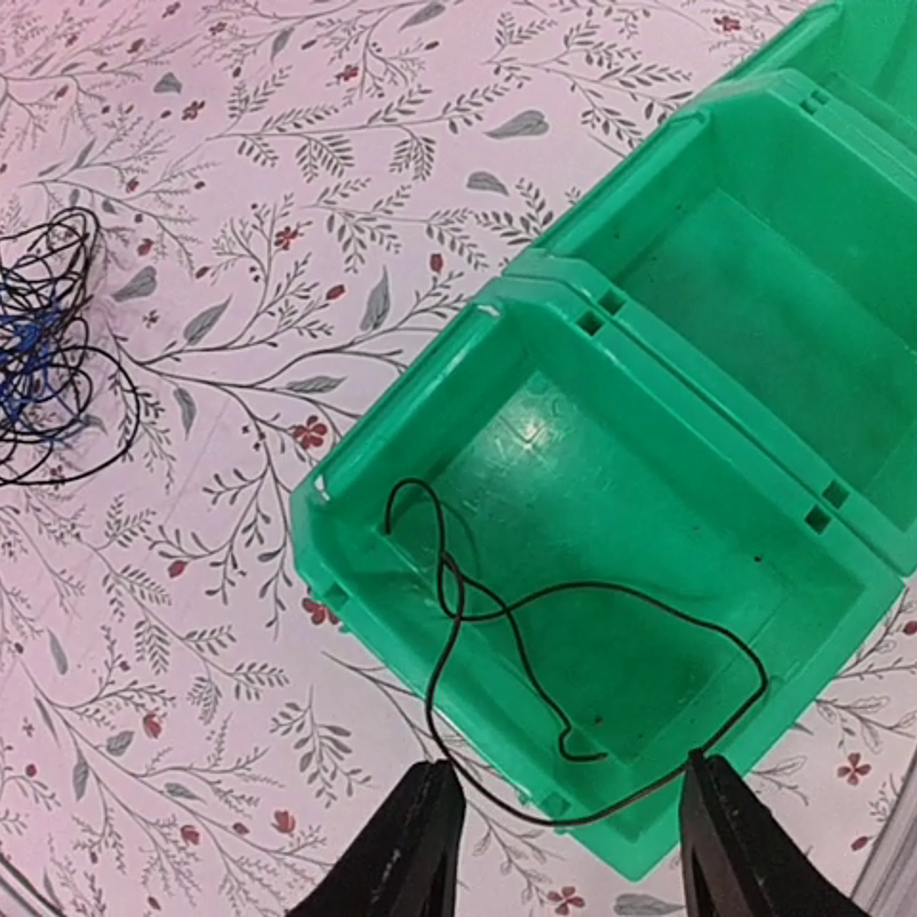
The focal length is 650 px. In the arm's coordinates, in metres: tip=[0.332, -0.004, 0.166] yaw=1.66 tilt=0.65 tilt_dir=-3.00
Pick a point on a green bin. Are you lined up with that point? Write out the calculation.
Green bin: pixel (595, 306)
Spot straight below the gripper: (584, 669)
Gap right in the picture ≈ 0.008 m
Gap up in the picture ≈ 0.116 m
Picture right, in the arm's axes = (cos(yaw), sin(yaw)) = (cos(1.66), sin(1.66)) = (-0.089, 0.996)
Picture up, in the arm's axes = (-sin(yaw), cos(yaw)) = (-0.996, -0.089)
Move = gap right × picture right + gap up × picture up = 0.008 × (-0.089, 0.996) + 0.116 × (-0.996, -0.089) = (-0.116, -0.002) m
New position = tip + move = (0.332, -0.004) + (-0.116, -0.002) = (0.216, -0.006) m
Distance to move = √((-0.116)² + (-0.002)²) = 0.116 m
Lined up (within 0.02 m)? 0.116 ≥ 0.02, so no
